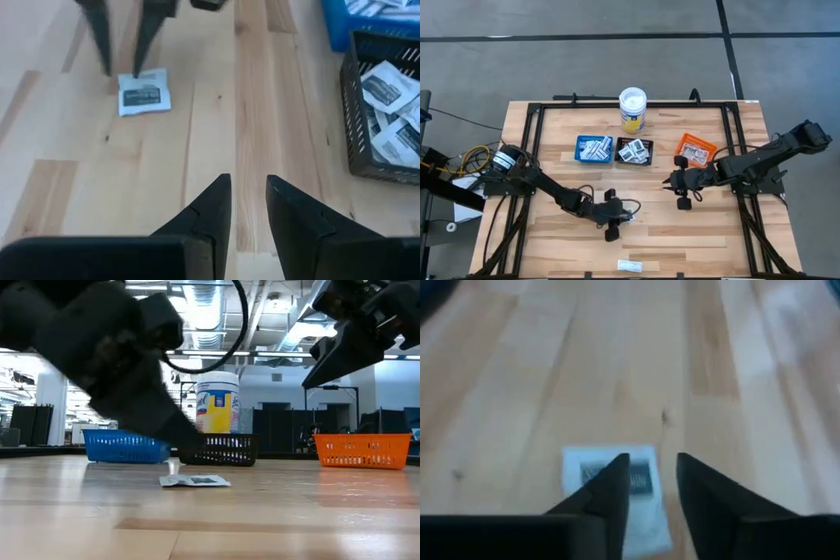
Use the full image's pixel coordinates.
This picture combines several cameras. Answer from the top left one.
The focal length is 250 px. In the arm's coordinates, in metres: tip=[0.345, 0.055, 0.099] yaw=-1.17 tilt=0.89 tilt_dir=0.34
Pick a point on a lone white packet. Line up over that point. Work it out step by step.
Lone white packet: at (144, 93)
Where the gripper would land: (229, 232)
Error right in the picture ≈ -0.087 m
Error up in the picture ≈ 0.133 m
Picture right, in the arm's axes = (cos(yaw), sin(yaw)) = (cos(-1.17), sin(-1.17)) = (0.390, -0.921)
Picture up, in the arm's axes = (-sin(yaw), cos(yaw)) = (0.921, 0.390)
Move = error right * picture right + error up * picture up = -0.087 * (0.390, -0.921) + 0.133 * (0.921, 0.390) = (0.089, 0.132) m
Target = tip + move = (0.345, 0.055) + (0.089, 0.132) = (0.434, 0.187) m
Distance to move = sqrt(0.089^2 + 0.132^2) = 0.159 m
Lined up to begin with (within 0.02 m)? 0.159 >= 0.02, so no
